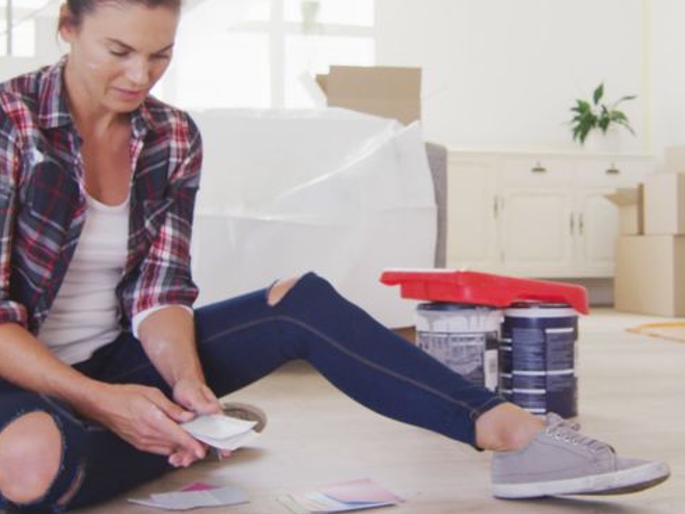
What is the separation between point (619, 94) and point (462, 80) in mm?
947

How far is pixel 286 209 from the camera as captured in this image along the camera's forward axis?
102 inches

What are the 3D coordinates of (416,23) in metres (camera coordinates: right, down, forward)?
(0.42, -1.32, 5.84)

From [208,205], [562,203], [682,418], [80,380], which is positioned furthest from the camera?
[562,203]

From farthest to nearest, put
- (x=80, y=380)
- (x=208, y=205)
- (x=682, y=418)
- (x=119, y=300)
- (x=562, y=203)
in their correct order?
(x=562, y=203) → (x=208, y=205) → (x=682, y=418) → (x=119, y=300) → (x=80, y=380)

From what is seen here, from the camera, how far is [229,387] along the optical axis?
4.97 feet

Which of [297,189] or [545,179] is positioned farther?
[545,179]

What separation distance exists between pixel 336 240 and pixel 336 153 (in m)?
0.25

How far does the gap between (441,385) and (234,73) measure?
4643 millimetres

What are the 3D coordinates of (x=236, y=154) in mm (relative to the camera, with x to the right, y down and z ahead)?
(-263, -257, 2644)

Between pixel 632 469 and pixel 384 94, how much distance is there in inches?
88.1

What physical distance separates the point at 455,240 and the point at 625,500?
13.4 feet

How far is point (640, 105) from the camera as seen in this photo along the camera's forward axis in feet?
19.7

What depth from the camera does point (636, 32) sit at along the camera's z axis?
600cm

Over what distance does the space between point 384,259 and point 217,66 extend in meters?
3.38

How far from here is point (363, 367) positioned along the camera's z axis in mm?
1373

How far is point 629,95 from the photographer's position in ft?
19.4

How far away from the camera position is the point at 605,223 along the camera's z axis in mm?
5477

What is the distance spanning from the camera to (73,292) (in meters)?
1.43

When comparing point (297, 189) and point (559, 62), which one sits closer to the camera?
point (297, 189)

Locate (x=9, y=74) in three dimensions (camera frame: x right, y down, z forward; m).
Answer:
(-1.30, -0.72, 4.23)

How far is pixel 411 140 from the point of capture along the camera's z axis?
271 centimetres
